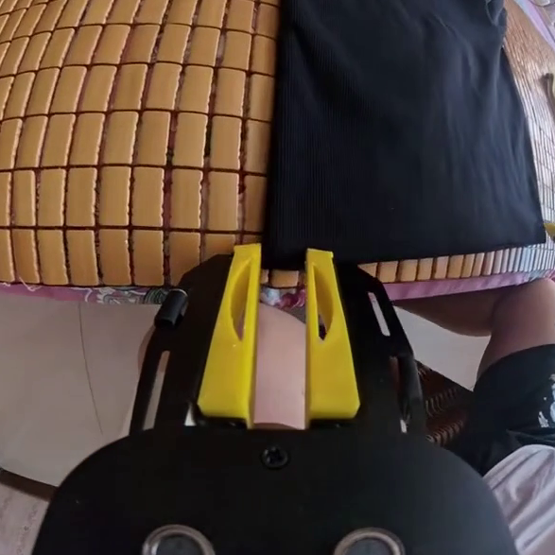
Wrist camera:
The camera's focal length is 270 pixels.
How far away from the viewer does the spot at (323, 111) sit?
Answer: roughly 224 millimetres
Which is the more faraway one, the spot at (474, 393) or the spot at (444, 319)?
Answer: the spot at (444, 319)
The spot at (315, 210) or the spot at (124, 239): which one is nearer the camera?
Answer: the spot at (124, 239)
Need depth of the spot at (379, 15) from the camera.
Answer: roughly 226 millimetres
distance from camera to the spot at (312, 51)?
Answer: roughly 210 millimetres
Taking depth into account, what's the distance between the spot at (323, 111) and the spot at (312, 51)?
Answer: roughly 72 millimetres
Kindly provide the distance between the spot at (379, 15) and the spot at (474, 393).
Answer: roughly 762 millimetres
